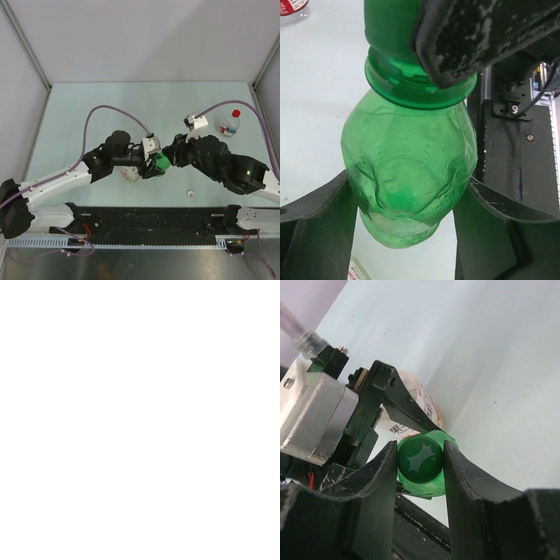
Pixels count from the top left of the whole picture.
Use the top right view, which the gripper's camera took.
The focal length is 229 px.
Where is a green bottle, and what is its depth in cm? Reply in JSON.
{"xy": [410, 175], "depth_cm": 8.6}
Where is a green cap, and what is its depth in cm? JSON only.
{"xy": [392, 29], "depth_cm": 5.2}
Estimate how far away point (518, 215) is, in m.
0.07
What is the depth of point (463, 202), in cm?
10.6
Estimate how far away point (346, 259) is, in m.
0.10
